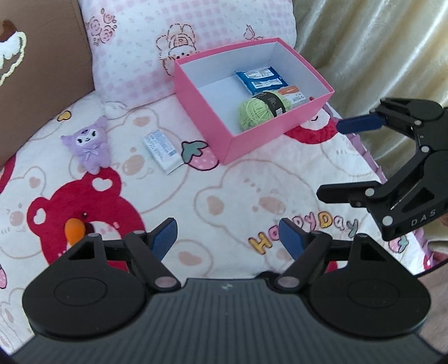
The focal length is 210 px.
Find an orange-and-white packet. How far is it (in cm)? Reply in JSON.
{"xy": [291, 95], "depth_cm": 46.8}
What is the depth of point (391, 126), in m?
0.159
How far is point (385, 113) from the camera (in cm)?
16.0
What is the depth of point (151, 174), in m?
0.380
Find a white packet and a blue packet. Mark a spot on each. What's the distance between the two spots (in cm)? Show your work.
White packet: pixel (162, 148), depth ≈ 38.1 cm
Blue packet: pixel (260, 80), depth ≈ 48.5 cm
Gap across the image ≈ 27.8 cm
Depth gap = 48.5 - 38.1 = 10.4 cm
Straight-line distance = sqrt(gap across the image^2 + depth gap^2) = sqrt(27.8^2 + 10.4^2) = 29.7 cm
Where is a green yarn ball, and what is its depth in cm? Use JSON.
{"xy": [252, 112], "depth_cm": 38.2}
